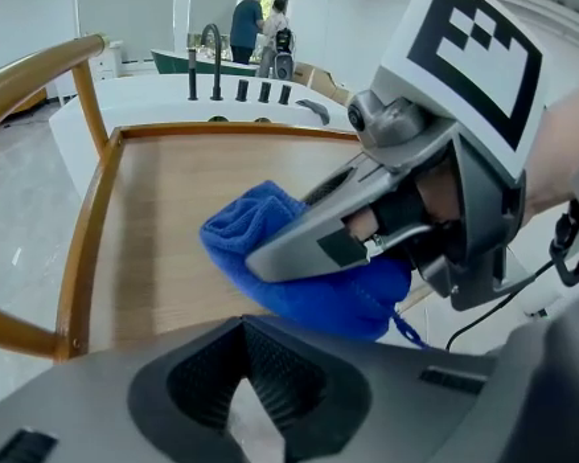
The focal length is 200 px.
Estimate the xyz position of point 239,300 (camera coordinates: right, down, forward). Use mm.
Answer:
(-35, 52, 140)

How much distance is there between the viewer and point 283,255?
111 millimetres

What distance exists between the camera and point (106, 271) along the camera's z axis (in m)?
0.11

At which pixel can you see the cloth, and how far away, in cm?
[308, 281], 12.4 cm

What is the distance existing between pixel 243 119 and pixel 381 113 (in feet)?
2.73

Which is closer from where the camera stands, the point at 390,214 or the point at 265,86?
the point at 390,214

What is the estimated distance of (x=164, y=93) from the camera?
0.64 metres

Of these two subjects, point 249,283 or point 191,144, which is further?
point 191,144

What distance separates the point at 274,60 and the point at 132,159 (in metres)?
3.34

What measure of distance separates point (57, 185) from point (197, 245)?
1604 millimetres

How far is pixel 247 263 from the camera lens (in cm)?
12.8

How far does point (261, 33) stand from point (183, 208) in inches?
169.26

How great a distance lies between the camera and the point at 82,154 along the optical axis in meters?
0.51

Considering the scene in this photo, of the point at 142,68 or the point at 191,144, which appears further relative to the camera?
the point at 142,68

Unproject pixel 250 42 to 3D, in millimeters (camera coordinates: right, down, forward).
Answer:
(-419, -2771, 2216)

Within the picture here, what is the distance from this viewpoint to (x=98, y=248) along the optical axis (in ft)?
0.39

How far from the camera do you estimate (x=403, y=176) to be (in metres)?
0.08

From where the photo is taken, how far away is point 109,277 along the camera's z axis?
0.11 metres
